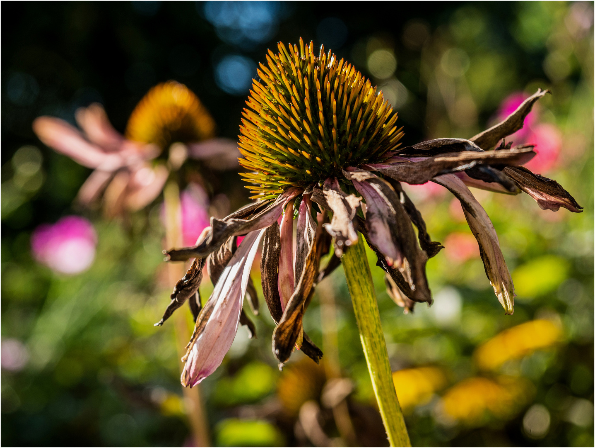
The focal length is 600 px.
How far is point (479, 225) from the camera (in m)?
0.117
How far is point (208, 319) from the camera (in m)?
0.117
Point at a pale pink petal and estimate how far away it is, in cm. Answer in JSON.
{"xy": [222, 313], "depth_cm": 11.7}
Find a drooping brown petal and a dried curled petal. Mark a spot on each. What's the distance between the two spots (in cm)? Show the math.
Drooping brown petal: pixel (450, 164), depth: about 11.1 cm
Dried curled petal: pixel (483, 240), depth: about 11.7 cm
Difference across the image: about 1.7 cm
Depth difference = 11.7 - 11.1 = 0.6 cm
Distance = sqrt(difference across the image^2 + depth difference^2) = sqrt(1.7^2 + 0.6^2) = 1.8 cm
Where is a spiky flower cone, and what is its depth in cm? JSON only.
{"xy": [311, 121], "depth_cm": 13.8}
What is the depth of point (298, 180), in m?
0.137
